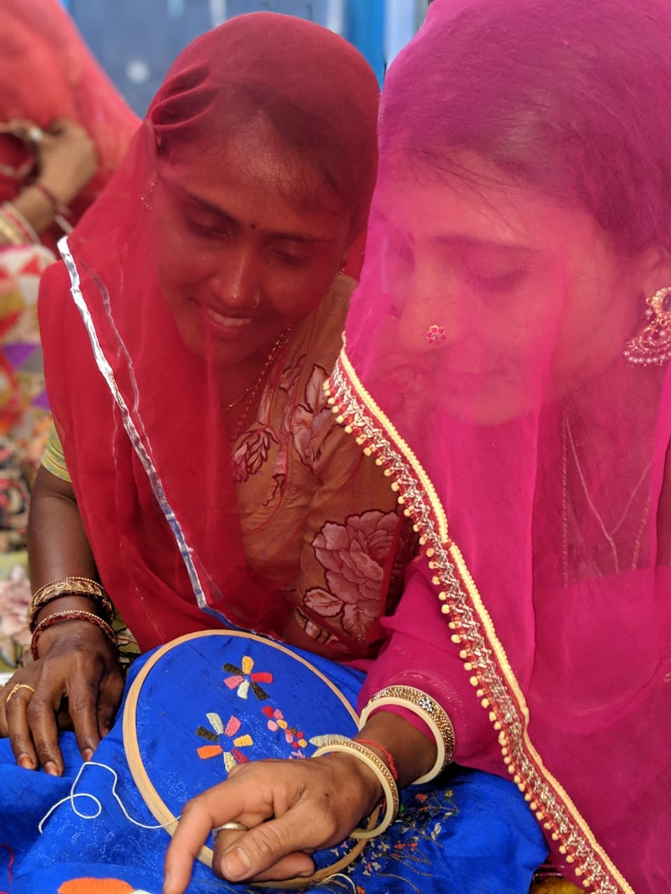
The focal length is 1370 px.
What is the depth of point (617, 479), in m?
0.903
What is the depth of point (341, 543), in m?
1.069
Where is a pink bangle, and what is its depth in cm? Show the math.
Location: (70, 617)
Opposite edges: (33, 633), (105, 621)
Apparent span = √((105 - 33)² + (633 - 621)²) = 73 px
Real span ≈ 5.9 cm
Depth = focal length · real span / apparent span = 1370 · 5.9 / 73 = 110.7 cm
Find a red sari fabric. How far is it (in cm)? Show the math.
Location: (143, 353)
Opposite edges: (125, 621), (246, 18)
Apparent span = √((246 - 125)² + (621 - 18)²) = 615 px
Real span ≈ 47.0 cm
Depth = focal length · real span / apparent span = 1370 · 47.0 / 615 = 104.7 cm
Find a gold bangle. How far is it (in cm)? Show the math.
Location: (380, 775)
Opposite edges: (347, 738), (390, 824)
Apparent span = √((390 - 347)² + (824 - 738)²) = 96 px
Real span ≈ 6.4 cm
Depth = focal length · real span / apparent span = 1370 · 6.4 / 96 = 91.3 cm
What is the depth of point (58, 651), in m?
1.067
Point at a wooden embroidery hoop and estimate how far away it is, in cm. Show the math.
Location: (159, 800)
Opposite edges: (140, 671), (334, 874)
Apparent span = √((334 - 140)² + (874 - 671)²) = 281 px
Real span ≈ 18.4 cm
Depth = focal length · real span / apparent span = 1370 · 18.4 / 281 = 89.7 cm
